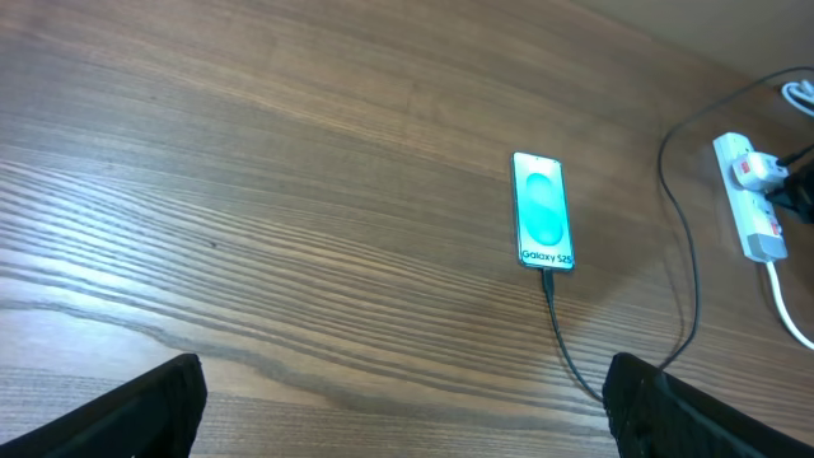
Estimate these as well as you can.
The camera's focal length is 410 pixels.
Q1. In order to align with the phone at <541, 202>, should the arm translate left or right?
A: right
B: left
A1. A

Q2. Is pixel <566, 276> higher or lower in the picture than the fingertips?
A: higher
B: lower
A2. A

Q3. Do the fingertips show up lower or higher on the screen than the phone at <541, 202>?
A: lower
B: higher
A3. A

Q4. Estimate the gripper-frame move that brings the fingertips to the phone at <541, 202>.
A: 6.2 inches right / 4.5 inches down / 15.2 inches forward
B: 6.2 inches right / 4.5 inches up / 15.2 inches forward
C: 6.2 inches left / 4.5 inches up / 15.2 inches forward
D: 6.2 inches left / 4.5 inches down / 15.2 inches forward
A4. A

